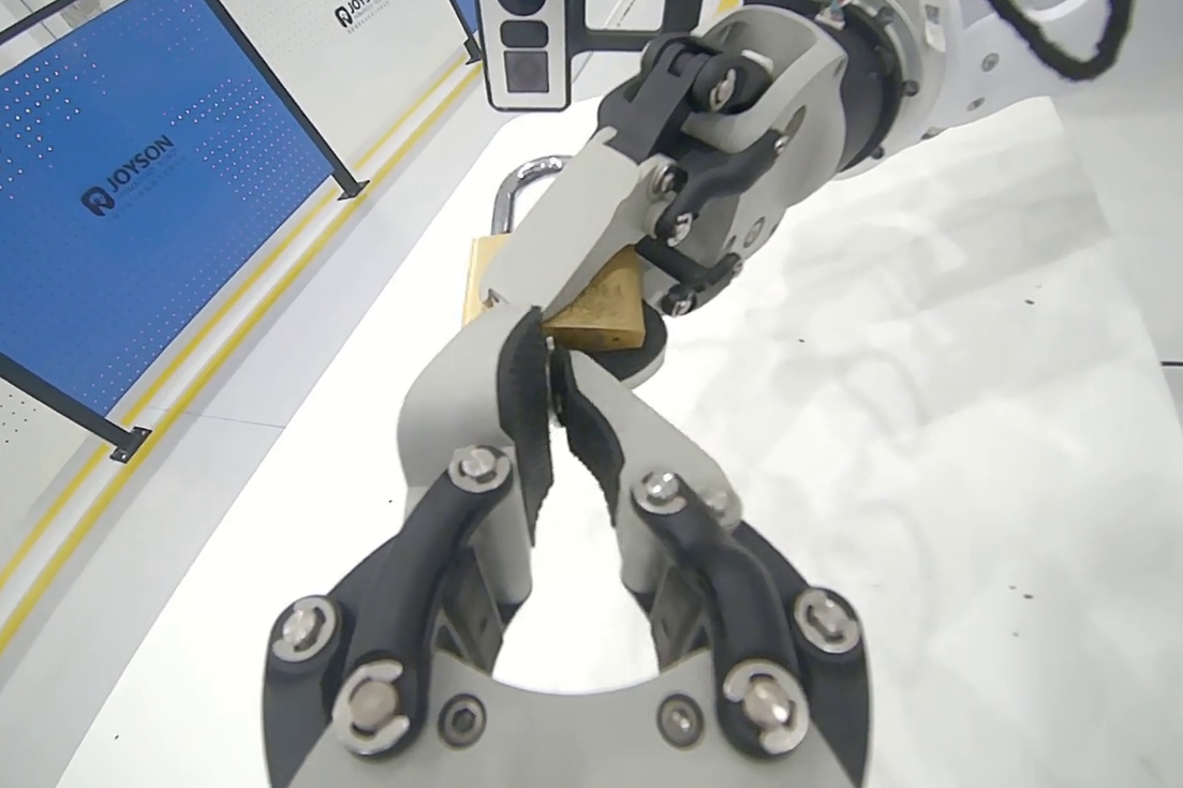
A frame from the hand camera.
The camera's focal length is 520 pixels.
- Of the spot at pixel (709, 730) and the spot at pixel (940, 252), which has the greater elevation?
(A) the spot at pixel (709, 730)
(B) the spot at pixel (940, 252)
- A
